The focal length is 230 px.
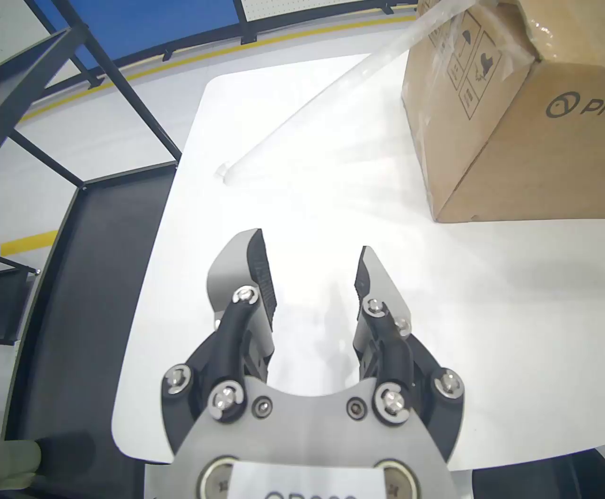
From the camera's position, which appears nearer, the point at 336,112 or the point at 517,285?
the point at 517,285

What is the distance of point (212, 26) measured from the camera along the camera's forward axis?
170.7 centimetres

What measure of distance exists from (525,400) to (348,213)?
23.7cm

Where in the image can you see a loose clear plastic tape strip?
(330,94)

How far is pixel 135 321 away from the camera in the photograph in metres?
0.241

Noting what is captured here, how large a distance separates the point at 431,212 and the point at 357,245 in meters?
0.094

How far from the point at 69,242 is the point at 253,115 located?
0.630 m

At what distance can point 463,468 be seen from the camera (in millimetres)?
158

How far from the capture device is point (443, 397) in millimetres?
65

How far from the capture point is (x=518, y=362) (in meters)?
0.183

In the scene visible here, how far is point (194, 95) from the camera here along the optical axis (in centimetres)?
153.4

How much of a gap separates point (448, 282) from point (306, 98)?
1.161 feet

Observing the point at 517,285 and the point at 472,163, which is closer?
the point at 472,163

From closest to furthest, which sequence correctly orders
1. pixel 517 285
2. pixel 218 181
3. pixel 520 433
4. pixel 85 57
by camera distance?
pixel 520 433
pixel 517 285
pixel 218 181
pixel 85 57

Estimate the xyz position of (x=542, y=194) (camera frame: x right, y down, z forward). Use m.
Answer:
(0.216, -0.050, 0.192)

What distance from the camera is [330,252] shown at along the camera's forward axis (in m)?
0.251

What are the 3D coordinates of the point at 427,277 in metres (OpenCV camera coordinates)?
(0.121, 0.028, 0.226)

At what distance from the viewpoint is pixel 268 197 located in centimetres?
29.5
